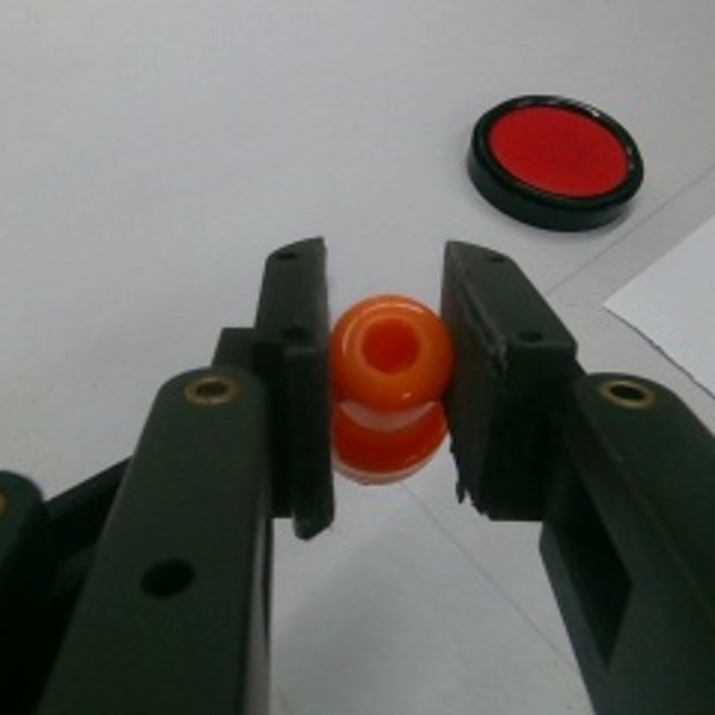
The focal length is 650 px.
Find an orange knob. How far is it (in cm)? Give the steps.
Location: (388, 338)
Endpoints: (391, 296), (391, 481)
Size in the image = 481 - 296 = 185 px
Real size: about 3.1 cm
Depth = focal length * real size / size in the image = 650 * 3.1 / 185 = 10.9 cm
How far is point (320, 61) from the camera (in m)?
0.300
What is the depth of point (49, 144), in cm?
25.5
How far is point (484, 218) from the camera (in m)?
0.250
